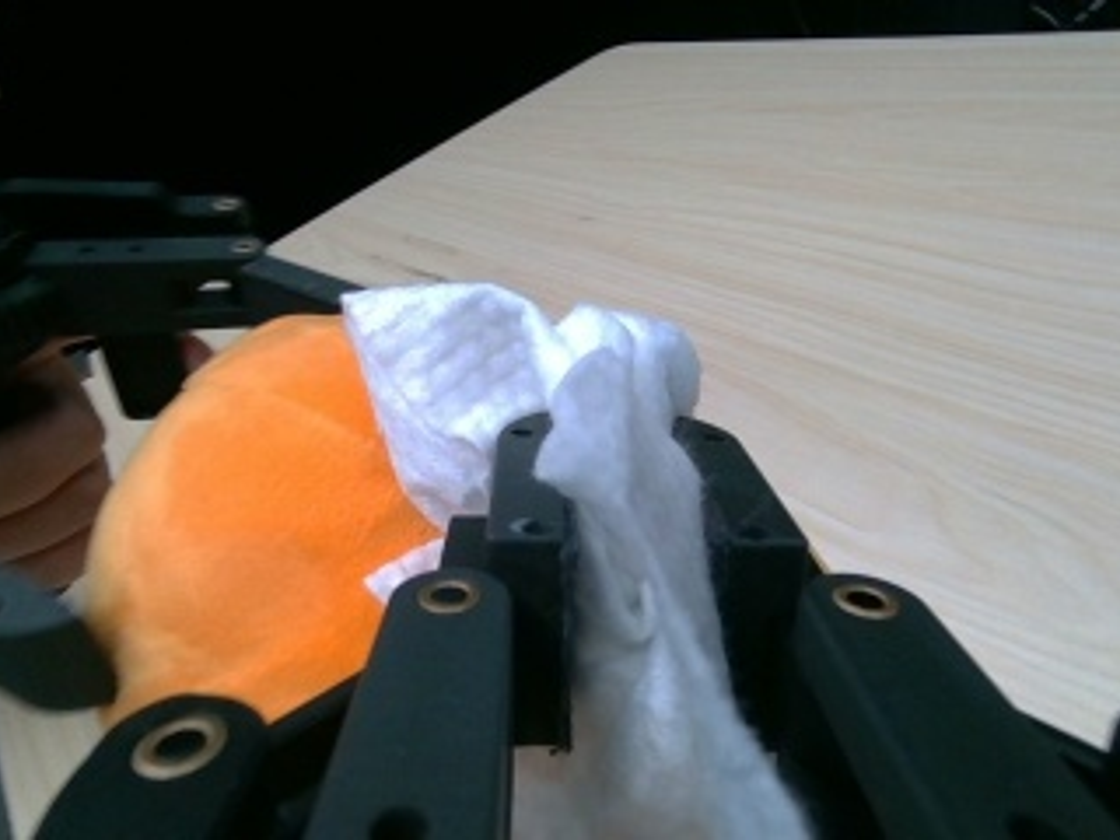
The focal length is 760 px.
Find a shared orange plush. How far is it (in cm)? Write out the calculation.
Location: (260, 512)
Endpoints: (90, 605), (388, 466)
Size in pixels = sqrt((388 - 90)^2 + (605 - 466)^2) = 329 px
True size: about 4.3 cm
Depth = focal length * true size / size in pixels = 760 * 4.3 / 329 = 9.9 cm
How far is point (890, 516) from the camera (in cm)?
21.7
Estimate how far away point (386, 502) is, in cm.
10.7
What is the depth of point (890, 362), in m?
0.265
